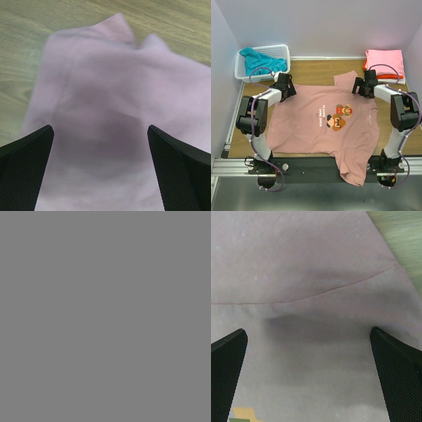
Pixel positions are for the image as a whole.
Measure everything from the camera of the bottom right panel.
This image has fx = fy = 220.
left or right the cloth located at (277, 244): left
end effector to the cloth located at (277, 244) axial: 2.0 inches
